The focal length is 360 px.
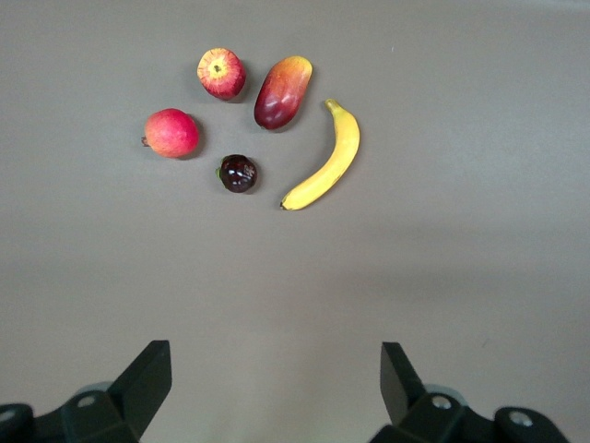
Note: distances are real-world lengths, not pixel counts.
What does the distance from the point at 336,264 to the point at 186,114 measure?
1.137ft

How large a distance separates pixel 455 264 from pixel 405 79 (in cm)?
32.0

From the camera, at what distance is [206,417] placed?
66.7cm

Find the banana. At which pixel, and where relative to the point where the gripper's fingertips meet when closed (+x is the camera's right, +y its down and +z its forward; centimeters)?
(338, 161), offset (7.4, -16.2, 39.6)

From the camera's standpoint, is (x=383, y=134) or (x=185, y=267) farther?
(x=185, y=267)

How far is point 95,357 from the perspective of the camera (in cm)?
65.8

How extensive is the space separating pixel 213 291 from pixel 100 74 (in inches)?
16.20

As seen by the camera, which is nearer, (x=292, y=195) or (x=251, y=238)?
(x=292, y=195)

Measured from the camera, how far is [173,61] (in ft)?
1.917

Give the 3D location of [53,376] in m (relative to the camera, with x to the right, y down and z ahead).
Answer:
(-0.459, 0.283, 0.665)

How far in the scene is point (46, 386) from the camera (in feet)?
2.194

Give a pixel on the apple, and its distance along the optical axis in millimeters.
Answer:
(221, 74), 525 millimeters

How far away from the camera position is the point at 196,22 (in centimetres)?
57.6

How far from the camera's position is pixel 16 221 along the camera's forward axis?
62.7 centimetres

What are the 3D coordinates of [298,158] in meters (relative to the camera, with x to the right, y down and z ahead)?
(0.000, -0.113, 0.600)

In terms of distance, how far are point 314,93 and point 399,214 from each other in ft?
0.806

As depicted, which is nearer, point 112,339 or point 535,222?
point 535,222

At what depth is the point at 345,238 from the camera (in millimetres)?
614

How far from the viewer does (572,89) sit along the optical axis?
1.872ft
